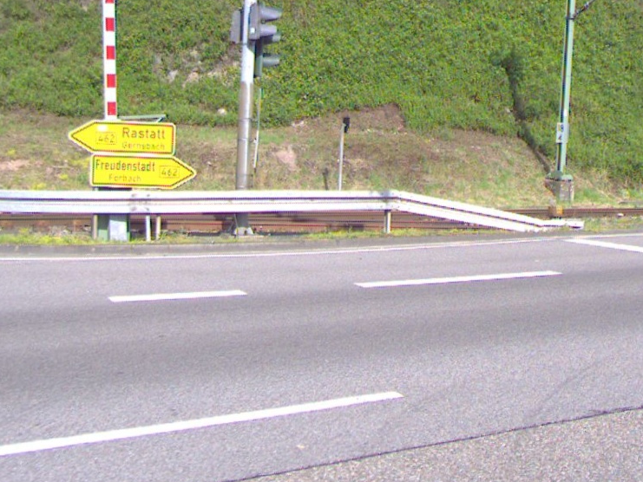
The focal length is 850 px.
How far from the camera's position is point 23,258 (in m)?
10.3

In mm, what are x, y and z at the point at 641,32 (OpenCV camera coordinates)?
(13786, -8616, 35842)

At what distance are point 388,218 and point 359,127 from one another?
11.4 meters

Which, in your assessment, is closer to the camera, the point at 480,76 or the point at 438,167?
the point at 438,167

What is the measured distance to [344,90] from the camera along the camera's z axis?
94.5ft

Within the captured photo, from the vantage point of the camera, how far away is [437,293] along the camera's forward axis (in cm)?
873

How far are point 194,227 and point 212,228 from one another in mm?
261

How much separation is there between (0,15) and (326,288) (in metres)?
21.7

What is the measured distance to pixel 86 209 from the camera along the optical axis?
653 inches

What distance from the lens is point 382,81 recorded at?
2943 centimetres

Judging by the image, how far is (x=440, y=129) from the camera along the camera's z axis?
28074mm

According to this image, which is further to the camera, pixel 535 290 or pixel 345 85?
pixel 345 85

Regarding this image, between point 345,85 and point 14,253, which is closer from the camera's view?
point 14,253

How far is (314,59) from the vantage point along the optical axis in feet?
95.7

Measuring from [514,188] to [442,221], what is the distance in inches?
399

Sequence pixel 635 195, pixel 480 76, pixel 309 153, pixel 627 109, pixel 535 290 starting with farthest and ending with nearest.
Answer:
pixel 627 109 > pixel 480 76 > pixel 635 195 > pixel 309 153 > pixel 535 290

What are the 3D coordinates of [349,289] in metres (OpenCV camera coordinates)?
(0.29, 0.47, 8.96)

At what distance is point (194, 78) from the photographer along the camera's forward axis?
2757cm

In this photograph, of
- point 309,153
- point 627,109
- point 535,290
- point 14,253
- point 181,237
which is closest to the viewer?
point 535,290

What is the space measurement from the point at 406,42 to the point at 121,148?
20286mm

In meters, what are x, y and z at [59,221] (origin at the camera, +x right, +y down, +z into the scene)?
(-4.40, -0.33, 14.52)

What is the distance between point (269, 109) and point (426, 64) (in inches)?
254

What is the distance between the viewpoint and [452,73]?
3032 cm
